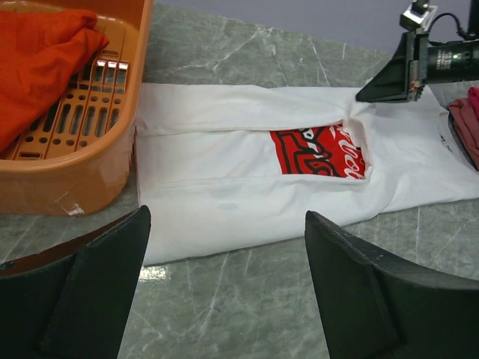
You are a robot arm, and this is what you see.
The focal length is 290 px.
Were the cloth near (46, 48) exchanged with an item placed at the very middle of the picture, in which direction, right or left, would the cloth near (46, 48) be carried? right
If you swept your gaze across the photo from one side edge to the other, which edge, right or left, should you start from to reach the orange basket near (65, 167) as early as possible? left
